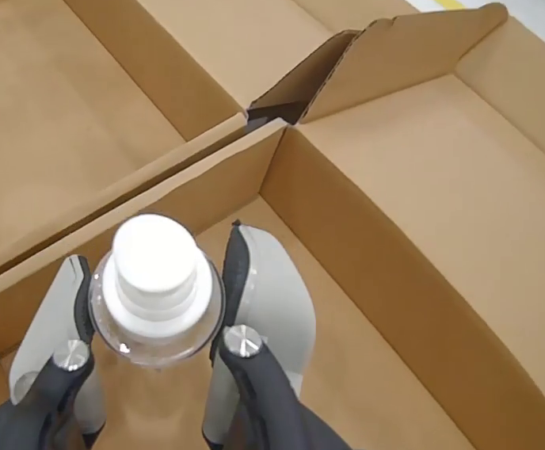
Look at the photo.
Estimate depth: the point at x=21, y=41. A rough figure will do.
Roughly 29 cm.

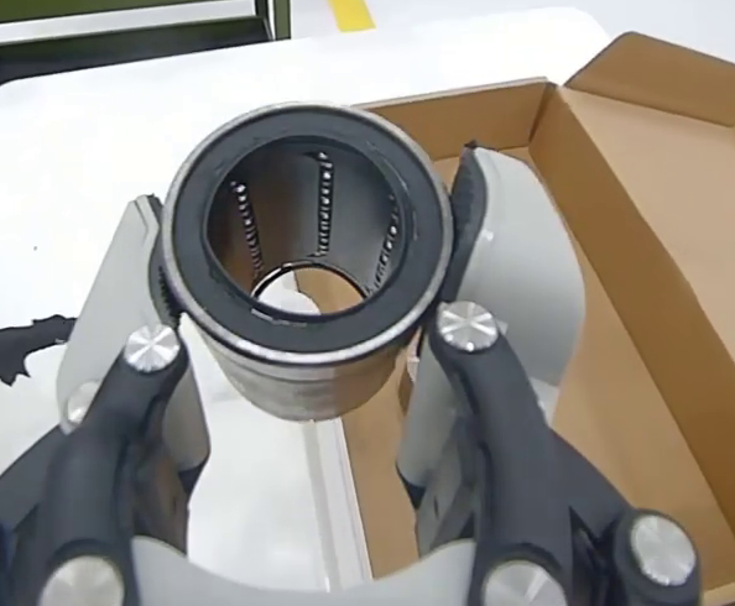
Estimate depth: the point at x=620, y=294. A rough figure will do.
Roughly 39 cm.

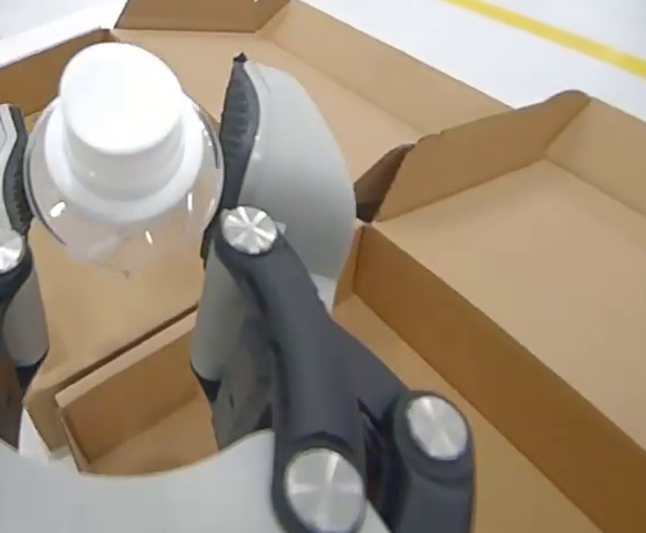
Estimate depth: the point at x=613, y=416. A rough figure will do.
Roughly 31 cm.

